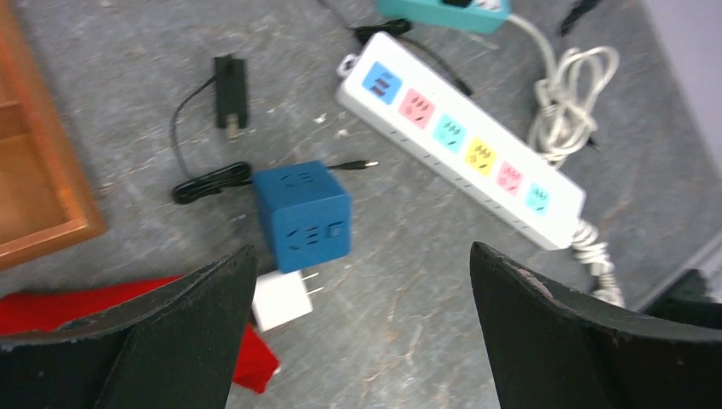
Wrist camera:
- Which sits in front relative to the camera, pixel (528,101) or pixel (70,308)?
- Pixel (70,308).
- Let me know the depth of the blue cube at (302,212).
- About 25.5 cm.
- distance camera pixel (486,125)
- About 38.7 cm.
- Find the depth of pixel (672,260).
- About 51.3 cm.
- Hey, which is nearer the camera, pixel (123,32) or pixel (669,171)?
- Pixel (123,32).
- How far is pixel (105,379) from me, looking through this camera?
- About 6.3 cm.
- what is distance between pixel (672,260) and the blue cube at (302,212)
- About 54.5 cm.
